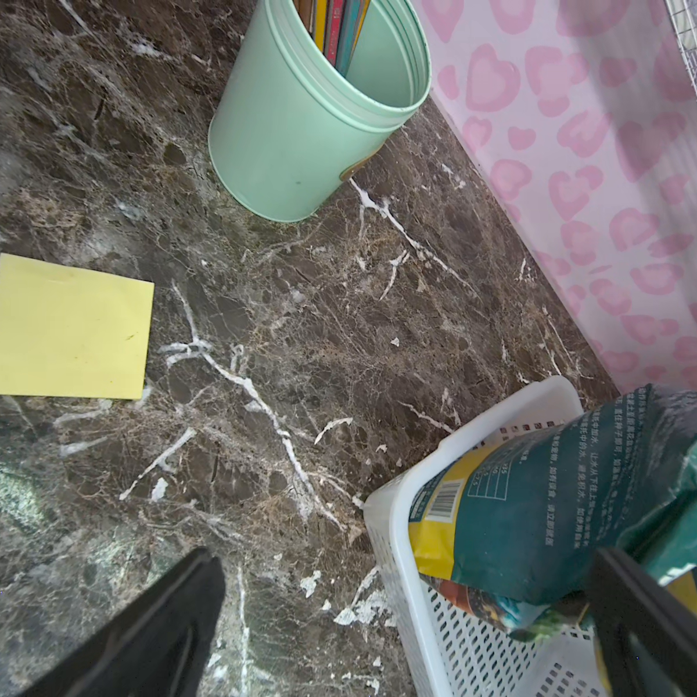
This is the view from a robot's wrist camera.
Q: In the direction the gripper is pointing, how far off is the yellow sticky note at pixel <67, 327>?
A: 0.158 m.
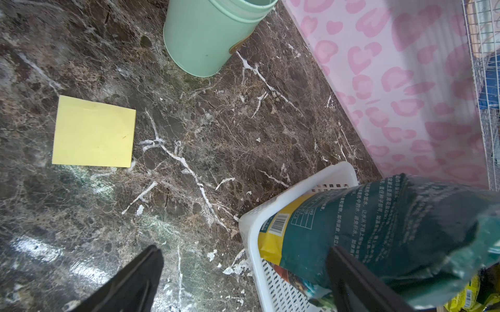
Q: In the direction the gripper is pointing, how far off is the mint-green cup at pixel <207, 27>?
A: 0.179 m.
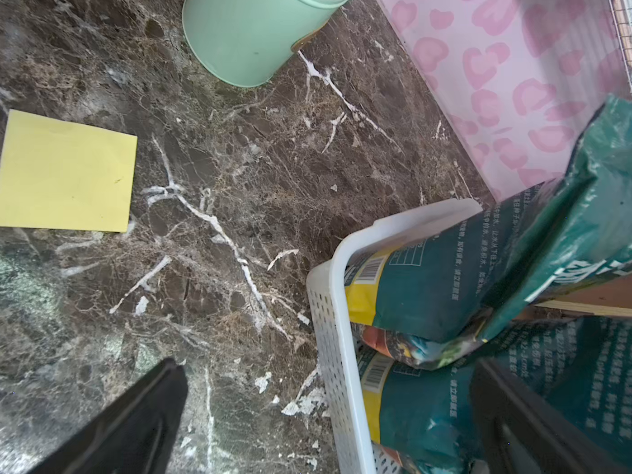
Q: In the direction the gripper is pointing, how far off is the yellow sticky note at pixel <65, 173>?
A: 0.153 m.
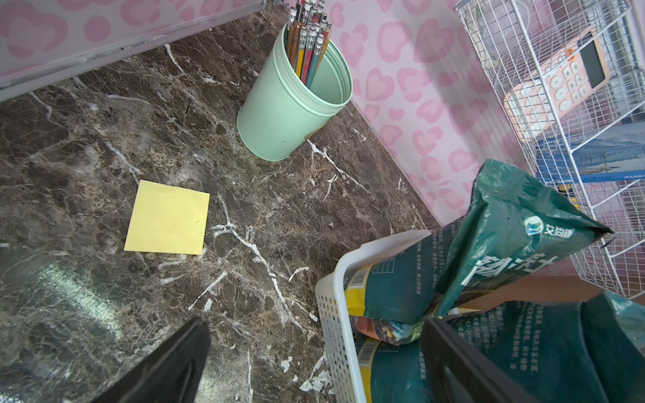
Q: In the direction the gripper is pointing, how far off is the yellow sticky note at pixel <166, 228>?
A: 0.166 m.
